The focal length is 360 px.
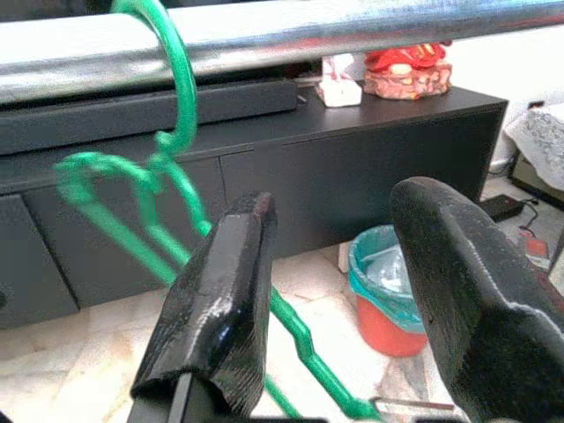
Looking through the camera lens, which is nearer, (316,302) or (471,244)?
(471,244)

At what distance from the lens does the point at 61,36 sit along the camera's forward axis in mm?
104

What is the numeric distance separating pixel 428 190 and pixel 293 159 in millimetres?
721

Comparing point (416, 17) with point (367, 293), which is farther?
point (367, 293)

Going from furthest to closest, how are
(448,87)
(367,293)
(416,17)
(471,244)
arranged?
(448,87) > (367,293) > (416,17) > (471,244)

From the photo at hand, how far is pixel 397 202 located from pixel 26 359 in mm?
1186

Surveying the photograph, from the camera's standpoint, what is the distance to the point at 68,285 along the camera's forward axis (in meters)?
0.771

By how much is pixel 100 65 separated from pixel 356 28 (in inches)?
3.42

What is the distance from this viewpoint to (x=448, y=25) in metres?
0.135

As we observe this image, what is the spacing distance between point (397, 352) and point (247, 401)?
0.864 meters

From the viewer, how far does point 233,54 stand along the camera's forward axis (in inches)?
4.79

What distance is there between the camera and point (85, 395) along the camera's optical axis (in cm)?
86.8

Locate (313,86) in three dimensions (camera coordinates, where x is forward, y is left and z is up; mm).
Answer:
(1026, -95, 346)

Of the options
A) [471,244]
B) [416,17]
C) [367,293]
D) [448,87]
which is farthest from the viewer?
[448,87]

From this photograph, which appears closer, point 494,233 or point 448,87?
point 494,233

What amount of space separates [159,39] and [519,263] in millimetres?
112

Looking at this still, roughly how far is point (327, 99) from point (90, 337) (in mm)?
942

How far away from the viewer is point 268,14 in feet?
0.383

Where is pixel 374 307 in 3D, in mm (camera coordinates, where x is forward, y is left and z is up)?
(814, -215, -233)

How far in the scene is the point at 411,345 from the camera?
0.811 m

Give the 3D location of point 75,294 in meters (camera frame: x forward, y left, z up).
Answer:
(0.789, 0.458, -0.197)

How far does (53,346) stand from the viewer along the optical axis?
3.226 feet

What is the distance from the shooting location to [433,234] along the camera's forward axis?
0.242 feet
